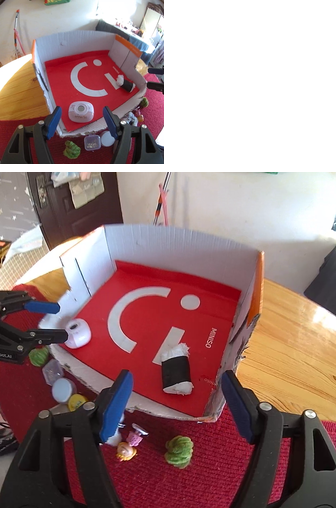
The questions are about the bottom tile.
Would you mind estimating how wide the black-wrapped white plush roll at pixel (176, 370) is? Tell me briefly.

Around 3cm, I'd say.

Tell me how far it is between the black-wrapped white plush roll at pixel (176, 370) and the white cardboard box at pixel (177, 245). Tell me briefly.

Around 19cm.

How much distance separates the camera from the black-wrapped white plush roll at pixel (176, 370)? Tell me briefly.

It's roughly 19cm from the lens.

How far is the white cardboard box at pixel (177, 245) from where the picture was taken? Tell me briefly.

The white cardboard box at pixel (177, 245) sits about 23cm away.

